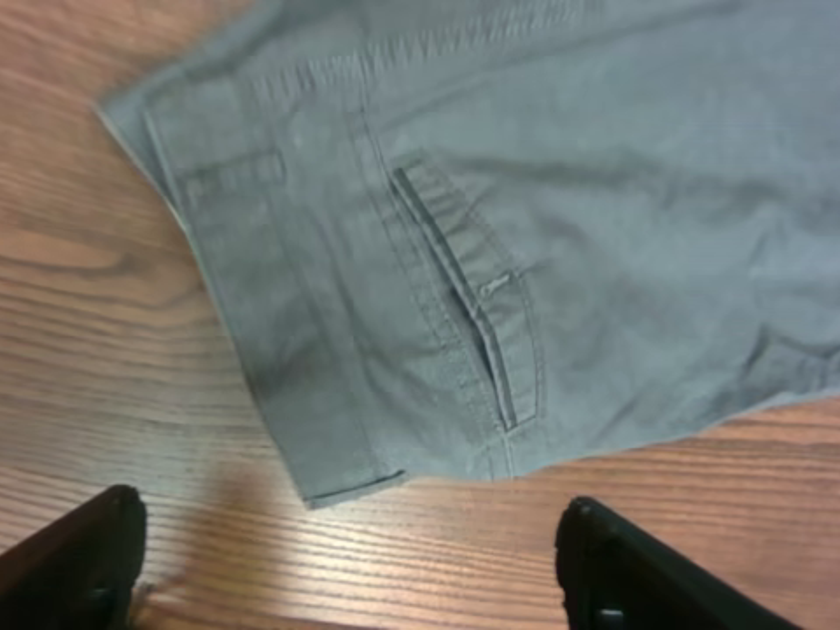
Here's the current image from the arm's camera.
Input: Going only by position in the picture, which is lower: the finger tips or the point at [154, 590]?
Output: the point at [154, 590]
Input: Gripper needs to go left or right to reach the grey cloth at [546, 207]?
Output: right
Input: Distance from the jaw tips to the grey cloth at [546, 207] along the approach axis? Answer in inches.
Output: 8.4 inches
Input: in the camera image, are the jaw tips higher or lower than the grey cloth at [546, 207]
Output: lower
